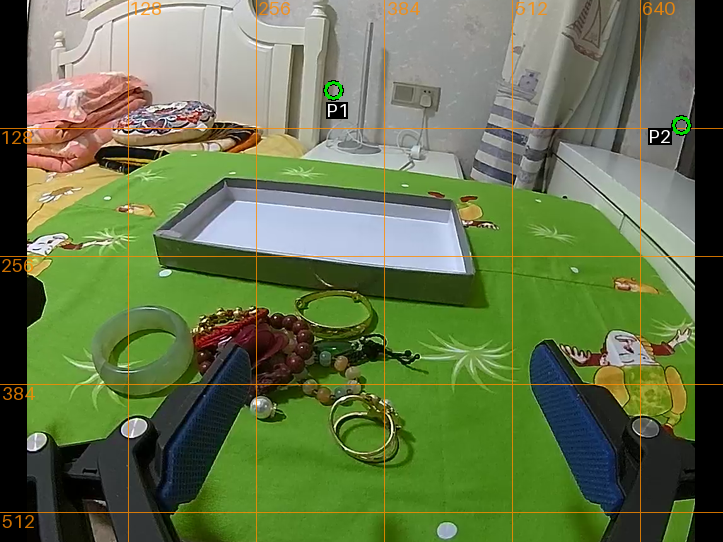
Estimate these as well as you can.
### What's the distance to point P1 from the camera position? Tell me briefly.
1328mm, roughly.

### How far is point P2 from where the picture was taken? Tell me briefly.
Estimated at 724mm.

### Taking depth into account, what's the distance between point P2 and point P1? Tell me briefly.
About 1171mm apart.

